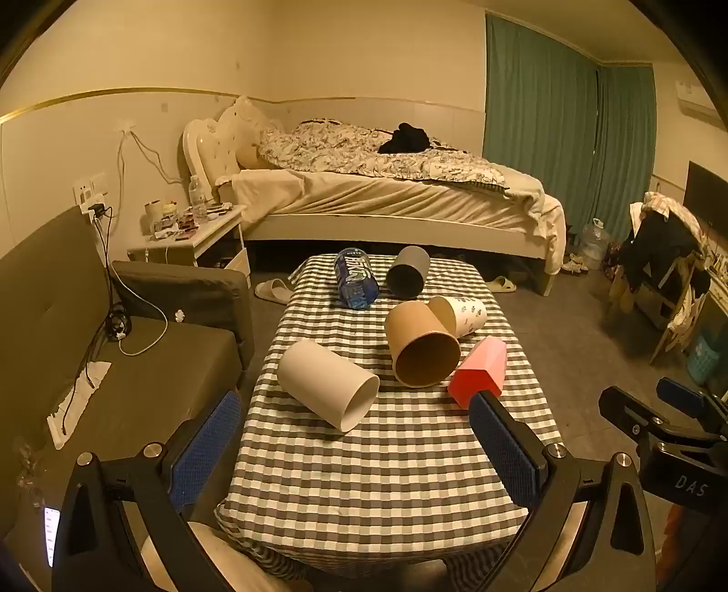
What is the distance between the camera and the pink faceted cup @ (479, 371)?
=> Estimated at 28.7 centimetres.
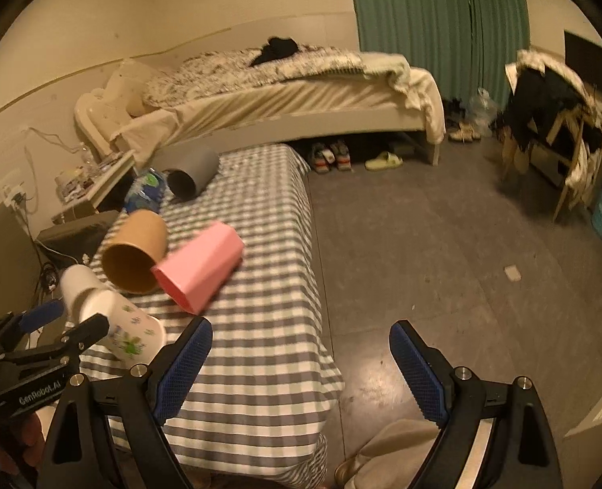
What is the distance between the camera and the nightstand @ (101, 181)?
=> Estimated at 85.0 centimetres.
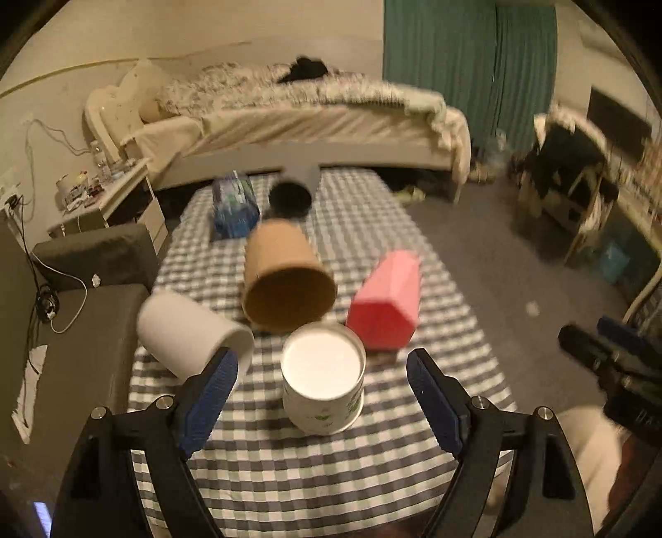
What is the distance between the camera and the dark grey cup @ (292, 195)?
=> Estimated at 38.6 centimetres.
